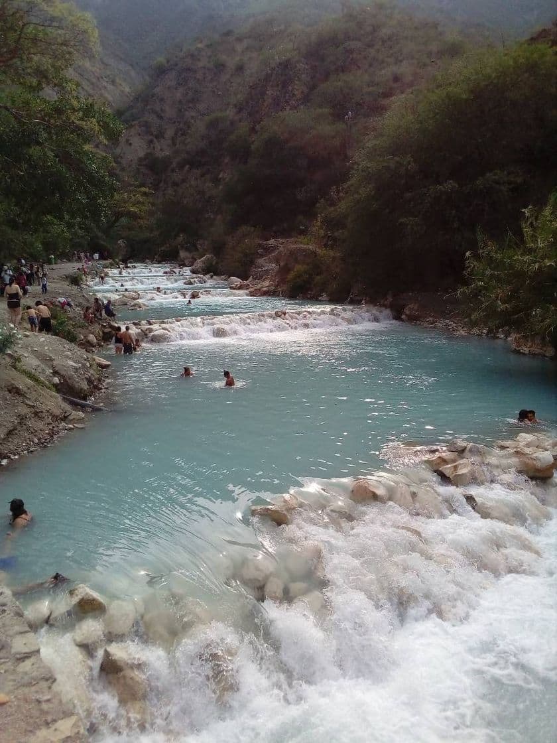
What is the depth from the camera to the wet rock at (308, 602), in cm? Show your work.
Edge pixels: (292, 602), (325, 602)
True size across the line of sight ≈ 30.5 cm
Size in the image = 325 - 292 = 33 px
Focal length ≈ 540 px
Distance from the camera = focal length * true size / size in the image = 540 * 30.5 / 33 = 499.1 cm
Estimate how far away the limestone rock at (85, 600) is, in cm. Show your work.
Edge pixels: (71, 602), (105, 602)
True size across the line of sight ≈ 28.9 cm
Size in the image = 105 - 71 = 34 px
Distance from the camera = focal length * true size / size in the image = 540 * 28.9 / 34 = 459.0 cm
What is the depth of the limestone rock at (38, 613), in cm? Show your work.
Edge pixels: (38, 601), (38, 629)
True size across the line of sight ≈ 23.2 cm
Size in the image = 629 - 601 = 28 px
Distance from the camera = focal length * true size / size in the image = 540 * 23.2 / 28 = 447.4 cm
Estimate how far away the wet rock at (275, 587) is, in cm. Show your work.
Edge pixels: (274, 576), (274, 601)
True size across the line of sight ≈ 23.3 cm
Size in the image = 601 - 576 = 25 px
Distance from the camera = focal length * true size / size in the image = 540 * 23.3 / 25 = 503.3 cm
